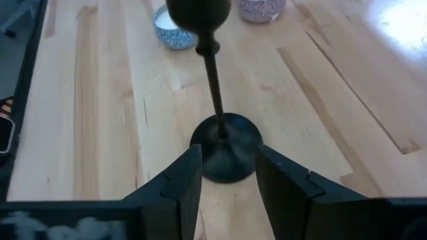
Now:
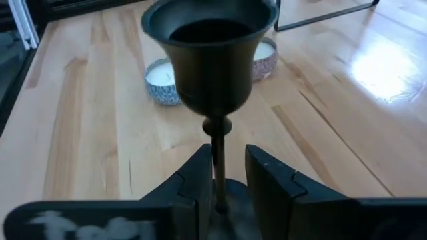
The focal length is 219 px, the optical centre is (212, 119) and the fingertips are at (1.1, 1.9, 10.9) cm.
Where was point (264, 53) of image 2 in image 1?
out of view
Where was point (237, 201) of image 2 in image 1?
[235, 129]
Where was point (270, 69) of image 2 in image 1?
[278, 9]
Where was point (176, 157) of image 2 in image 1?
[185, 95]
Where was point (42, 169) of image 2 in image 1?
[70, 112]
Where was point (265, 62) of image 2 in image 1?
[273, 2]
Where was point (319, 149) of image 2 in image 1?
[320, 88]
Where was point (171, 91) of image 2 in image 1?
[179, 34]
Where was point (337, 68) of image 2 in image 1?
[350, 7]
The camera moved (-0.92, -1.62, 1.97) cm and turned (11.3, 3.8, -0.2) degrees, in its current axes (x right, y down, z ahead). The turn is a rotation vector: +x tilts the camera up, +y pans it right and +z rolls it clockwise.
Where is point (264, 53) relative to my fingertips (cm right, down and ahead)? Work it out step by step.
Match in image 1: out of view, so can't triangulate
Depth: about 26.7 cm
Right of the camera = (x - centre x) * depth / focal length = (264 - 212) * 26.7 / 219 = 6.3 cm
Down from the camera = (y - centre y) * depth / focal length = (53 - 119) * 26.7 / 219 = -8.0 cm
Offset = (right, down, depth) - fingertips = (6.3, -8.0, 26.7) - (1.1, 1.9, 10.9) = (5.2, -9.9, 15.8) cm
Would the fingertips close on that exact spot? no
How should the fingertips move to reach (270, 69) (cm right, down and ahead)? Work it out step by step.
Match in image 1: (278, 9)
Lens distortion: small
Corrected for the turn = (278, 9) rotated by (-11.3, -3.8, 0.2) degrees = (259, 60)
Disparity in x = 259 - 270 = -11 px
Pixels from centre = 259 - 212 = 47 px
Depth = (focal length * move right - pixels from centre * move ahead) / disparity = (219 * (-0.92) - 47 * 1.97) / (-11) = (-201.48 - 92.59) / (-11) = -294.07 / (-11) = 26.7 cm
Right of the camera = (x - centre x) * depth / focal length = (270 - 212) * 26.7 / 219 = 7.1 cm
Down from the camera = (y - centre y) * depth / focal length = (69 - 119) * 26.7 / 219 = -6.1 cm
Offset = (right, down, depth) - fingertips = (7.1, -6.1, 26.7) - (1.1, 1.9, 10.9) = (6.0, -8.0, 15.8) cm
Would the fingertips close on that exact spot? no
